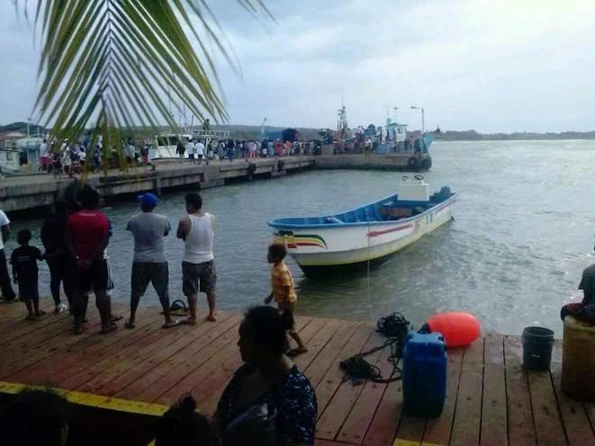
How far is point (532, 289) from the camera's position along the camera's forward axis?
11844mm

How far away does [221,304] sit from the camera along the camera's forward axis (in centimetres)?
1077

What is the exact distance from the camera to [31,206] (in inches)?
734

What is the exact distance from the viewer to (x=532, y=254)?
15.2 m

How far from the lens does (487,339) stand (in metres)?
5.34

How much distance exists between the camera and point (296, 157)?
4428cm

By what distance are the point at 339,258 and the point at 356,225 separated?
782mm

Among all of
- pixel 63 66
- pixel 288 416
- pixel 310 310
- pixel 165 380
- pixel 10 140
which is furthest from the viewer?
pixel 10 140

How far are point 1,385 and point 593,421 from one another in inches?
163

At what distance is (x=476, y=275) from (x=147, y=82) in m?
12.7

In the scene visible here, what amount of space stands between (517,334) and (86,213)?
704 centimetres

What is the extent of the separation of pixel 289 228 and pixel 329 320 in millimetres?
5222

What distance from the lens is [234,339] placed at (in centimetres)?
543

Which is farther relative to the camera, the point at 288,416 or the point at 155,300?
the point at 155,300

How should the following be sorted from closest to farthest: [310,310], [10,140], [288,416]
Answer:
[288,416], [310,310], [10,140]

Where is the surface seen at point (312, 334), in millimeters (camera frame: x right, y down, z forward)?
(149, 1089, 5617)

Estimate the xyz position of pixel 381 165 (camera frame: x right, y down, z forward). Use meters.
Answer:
(6.41, -4.37, 44.25)

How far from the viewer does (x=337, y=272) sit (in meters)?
12.3

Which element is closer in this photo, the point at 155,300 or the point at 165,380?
the point at 165,380

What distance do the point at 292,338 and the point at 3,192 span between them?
1539 cm

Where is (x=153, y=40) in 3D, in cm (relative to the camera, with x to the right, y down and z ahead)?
(-28, -36, 114)

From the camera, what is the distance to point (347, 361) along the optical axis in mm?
4676

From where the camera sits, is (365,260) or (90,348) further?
(365,260)
